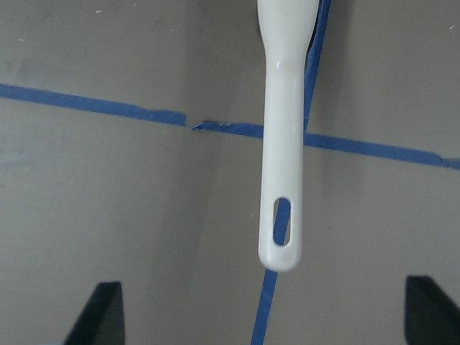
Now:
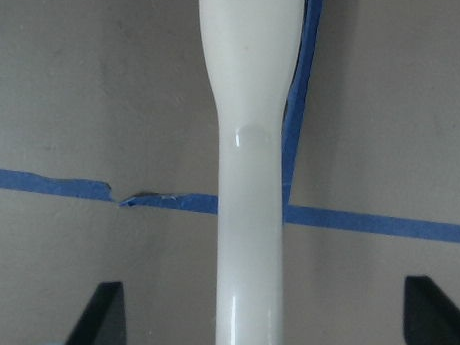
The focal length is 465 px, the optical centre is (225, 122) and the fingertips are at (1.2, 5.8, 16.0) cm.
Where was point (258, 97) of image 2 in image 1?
[291, 44]
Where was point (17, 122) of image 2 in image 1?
[127, 69]
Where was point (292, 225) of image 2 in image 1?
[308, 146]
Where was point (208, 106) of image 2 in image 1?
[254, 61]
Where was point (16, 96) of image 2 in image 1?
[128, 51]
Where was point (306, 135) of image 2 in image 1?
[319, 85]
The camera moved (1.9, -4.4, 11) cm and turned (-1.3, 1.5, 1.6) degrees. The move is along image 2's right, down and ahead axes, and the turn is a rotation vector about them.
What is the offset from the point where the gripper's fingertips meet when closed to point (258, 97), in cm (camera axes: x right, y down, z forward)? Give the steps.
Match in image 1: (291, 44)
Lens distortion: small
With the camera's turn undone = (291, 44) rotated by (1.3, -1.5, -1.6) degrees = (277, 32)
Disparity in y = 32 − 97 = -65 px
Pixels from centre = 32 − 122 = -90 px
Depth = (focal length × move down − pixels from centre × move ahead) ÷ disparity = (465 × (-4.4) − (-90) × 11) ÷ (-65) = (-2046 − (-990)) ÷ (-65) = -1056 ÷ (-65) = 16.2 cm
Right of the camera = (x − centre x) × depth ÷ focal length = (258 − 225) × 16.2 ÷ 465 = 1.1 cm
Down from the camera = (y − centre y) × depth ÷ focal length = (97 − 122) × 16.2 ÷ 465 = -0.9 cm
From the fingertips = (right, down, depth) − fingertips = (1.1, -0.9, 16.2) − (1.2, 5.8, 16.0) = (-0.1, -6.7, 0.2) cm
Would the fingertips close on that exact spot? no
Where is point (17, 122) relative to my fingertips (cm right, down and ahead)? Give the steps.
Match in image 1: (127, 69)
Lens distortion: small
With the camera's turn undone = (127, 69) rotated by (1.3, -1.5, -1.6) degrees = (112, 61)
Disparity in x = 112 − 17 = 95 px
Pixels from centre = 112 − 225 = -113 px
Depth = (focal length × move right − pixels from centre × move ahead) ÷ disparity = (465 × 1.9 − (-113) × 11) ÷ 95 = (883.5 − (-1243)) ÷ 95 = 2126.5 ÷ 95 = 22.4 cm
Right of the camera = (x − centre x) × depth ÷ focal length = (17 − 225) × 22.4 ÷ 465 = -10.0 cm
Down from the camera = (y − centre y) × depth ÷ focal length = (122 − 122) × 22.4 ÷ 465 = 0.0 cm
From the fingertips = (right, down, depth) − fingertips = (-10.0, 0.0, 22.4) − (1.2, 5.8, 16.0) = (-11.2, -5.8, 6.4) cm
Would the fingertips close on that exact spot? no
